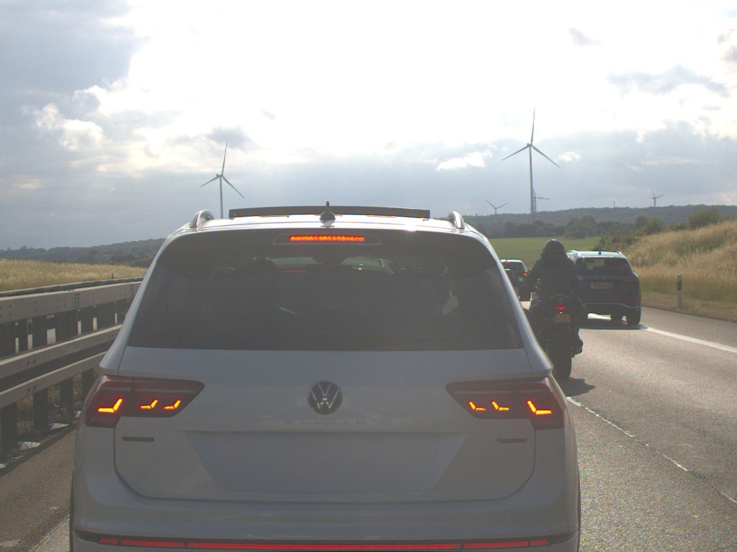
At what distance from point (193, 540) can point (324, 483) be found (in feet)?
1.72

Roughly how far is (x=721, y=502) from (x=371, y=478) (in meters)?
5.08

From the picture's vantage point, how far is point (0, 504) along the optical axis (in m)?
9.55

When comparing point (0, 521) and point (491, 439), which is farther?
point (0, 521)

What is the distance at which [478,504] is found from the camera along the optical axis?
5.06 meters

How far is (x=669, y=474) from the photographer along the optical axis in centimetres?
1086

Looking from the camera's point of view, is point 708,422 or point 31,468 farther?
point 708,422

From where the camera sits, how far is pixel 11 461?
40.3 feet

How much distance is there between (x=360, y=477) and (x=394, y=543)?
0.25m

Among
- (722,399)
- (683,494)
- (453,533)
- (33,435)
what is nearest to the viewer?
(453,533)

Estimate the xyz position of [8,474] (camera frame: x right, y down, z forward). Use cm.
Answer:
(-259, 142, 1135)

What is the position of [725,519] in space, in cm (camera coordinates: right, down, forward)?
(206, 139, 912)

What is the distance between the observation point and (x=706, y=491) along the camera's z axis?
1013cm

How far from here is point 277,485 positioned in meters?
5.02

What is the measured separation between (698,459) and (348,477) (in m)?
6.99

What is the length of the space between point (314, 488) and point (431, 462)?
1.38 ft

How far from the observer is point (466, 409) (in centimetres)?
502

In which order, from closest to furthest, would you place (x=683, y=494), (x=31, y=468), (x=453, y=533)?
(x=453, y=533) < (x=683, y=494) < (x=31, y=468)

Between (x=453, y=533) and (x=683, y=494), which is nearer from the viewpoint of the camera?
(x=453, y=533)

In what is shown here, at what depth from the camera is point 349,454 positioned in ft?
16.9

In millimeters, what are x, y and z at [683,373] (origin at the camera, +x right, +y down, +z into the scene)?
(4038, 1248, 20297)

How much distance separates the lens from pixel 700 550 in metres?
8.04

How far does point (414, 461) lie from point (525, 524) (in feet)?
1.63
